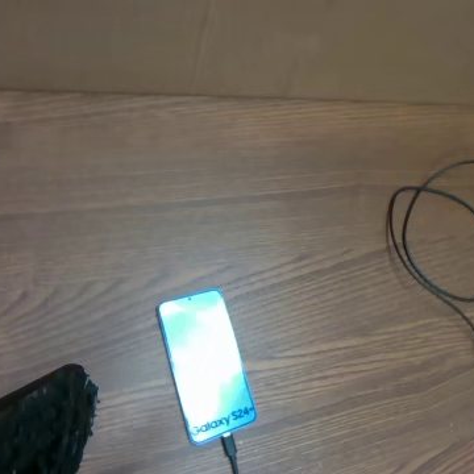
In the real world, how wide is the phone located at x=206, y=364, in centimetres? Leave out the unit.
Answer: 7.6
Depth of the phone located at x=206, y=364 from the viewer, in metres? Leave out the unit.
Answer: 0.481
